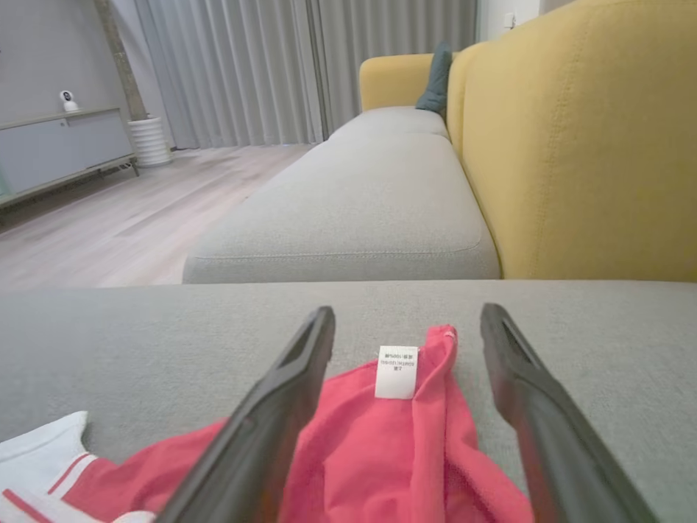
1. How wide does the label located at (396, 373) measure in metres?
0.025
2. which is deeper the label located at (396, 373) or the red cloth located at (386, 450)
label
